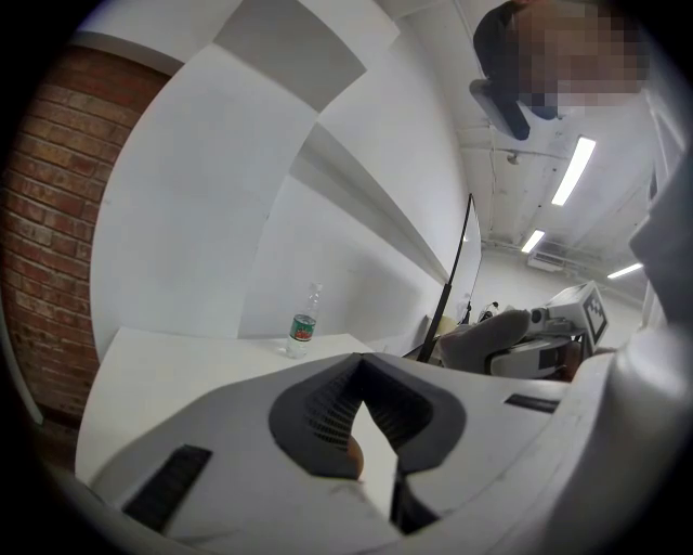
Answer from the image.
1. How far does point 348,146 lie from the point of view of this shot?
20.4 in
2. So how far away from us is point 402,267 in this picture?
53.5 in
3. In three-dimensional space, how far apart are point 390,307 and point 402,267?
14.2 in
